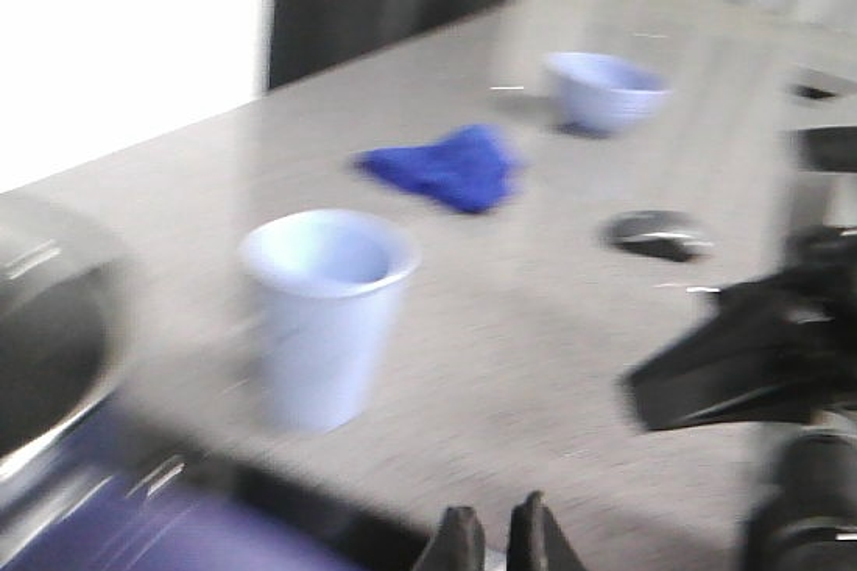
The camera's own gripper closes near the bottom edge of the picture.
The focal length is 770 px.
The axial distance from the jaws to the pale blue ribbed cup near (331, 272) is 33.9 cm.
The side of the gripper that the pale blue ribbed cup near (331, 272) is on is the left.
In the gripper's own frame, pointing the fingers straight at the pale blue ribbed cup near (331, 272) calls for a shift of 9.3 cm left and 4.7 cm down.
